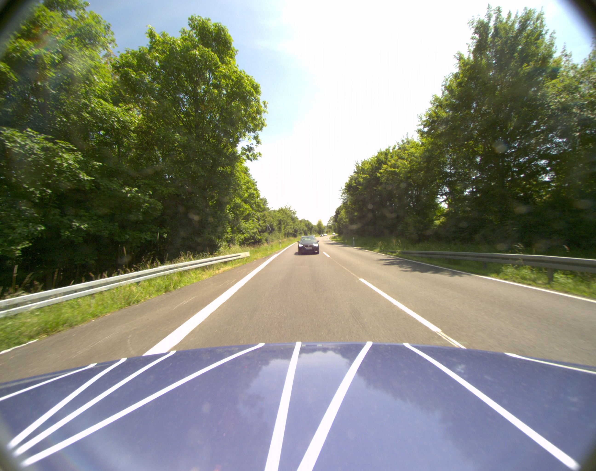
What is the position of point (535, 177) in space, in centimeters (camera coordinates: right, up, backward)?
(1138, 288, -1009)

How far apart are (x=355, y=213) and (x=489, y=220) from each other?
3712 cm

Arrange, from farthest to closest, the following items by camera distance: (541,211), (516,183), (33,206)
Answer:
(516,183)
(541,211)
(33,206)

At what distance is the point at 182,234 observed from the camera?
13584mm

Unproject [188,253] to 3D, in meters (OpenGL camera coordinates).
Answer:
(-7.59, -1.05, -14.42)

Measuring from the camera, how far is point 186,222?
14.8 meters

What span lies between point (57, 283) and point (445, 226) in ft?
78.9

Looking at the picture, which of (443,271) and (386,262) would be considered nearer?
(443,271)

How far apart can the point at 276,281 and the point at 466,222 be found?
13365 millimetres

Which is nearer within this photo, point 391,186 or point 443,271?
point 443,271

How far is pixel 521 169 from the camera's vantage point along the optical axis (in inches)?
420

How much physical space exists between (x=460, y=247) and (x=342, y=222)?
47.6m

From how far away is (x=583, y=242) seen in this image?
854 centimetres

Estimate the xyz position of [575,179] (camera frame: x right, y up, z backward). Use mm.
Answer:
(11075, 2353, -8384)

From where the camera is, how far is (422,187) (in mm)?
19401

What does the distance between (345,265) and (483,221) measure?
9116 mm

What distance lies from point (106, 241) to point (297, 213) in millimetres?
66065

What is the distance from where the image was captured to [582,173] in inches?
330

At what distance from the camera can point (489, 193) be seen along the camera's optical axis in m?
12.3

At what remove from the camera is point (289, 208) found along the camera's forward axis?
242ft

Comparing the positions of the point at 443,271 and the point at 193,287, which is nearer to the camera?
the point at 193,287

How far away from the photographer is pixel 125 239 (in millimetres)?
10206

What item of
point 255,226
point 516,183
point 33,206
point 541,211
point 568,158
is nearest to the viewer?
point 33,206
